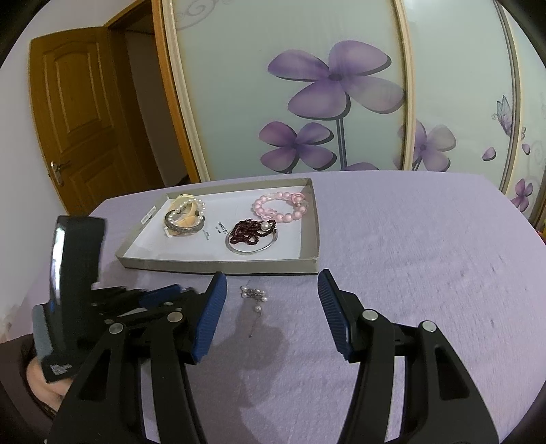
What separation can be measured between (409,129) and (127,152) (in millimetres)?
1885

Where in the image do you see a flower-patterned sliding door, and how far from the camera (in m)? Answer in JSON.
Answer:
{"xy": [324, 85], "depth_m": 0.580}

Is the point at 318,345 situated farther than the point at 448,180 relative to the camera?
No

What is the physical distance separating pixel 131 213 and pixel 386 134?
840 millimetres

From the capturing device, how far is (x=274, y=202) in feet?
1.15

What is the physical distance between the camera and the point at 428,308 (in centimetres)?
15.6

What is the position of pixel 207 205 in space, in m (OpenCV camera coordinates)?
(-0.122, -0.030, 0.380)

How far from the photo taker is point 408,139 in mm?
619

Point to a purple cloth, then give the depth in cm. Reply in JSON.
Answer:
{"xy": [410, 256], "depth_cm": 21.5}

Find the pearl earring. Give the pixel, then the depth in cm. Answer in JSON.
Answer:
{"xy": [254, 295], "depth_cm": 21.1}

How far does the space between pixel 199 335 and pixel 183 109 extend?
0.81 metres

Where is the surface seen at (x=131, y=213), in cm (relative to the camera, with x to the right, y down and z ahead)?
(-33.8, -1.9, 42.3)

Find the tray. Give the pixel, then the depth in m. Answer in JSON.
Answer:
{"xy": [218, 265], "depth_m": 0.226}

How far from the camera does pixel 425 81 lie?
490mm

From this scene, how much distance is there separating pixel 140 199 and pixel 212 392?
0.51 meters

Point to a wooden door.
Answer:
(78,113)

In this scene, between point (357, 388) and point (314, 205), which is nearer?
point (357, 388)

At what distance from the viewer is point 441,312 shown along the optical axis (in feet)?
0.48

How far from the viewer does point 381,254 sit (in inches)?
9.00

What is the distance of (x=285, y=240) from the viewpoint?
0.28 m

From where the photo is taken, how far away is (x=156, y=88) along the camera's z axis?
1.71m

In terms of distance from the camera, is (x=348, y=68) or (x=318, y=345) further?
(x=348, y=68)
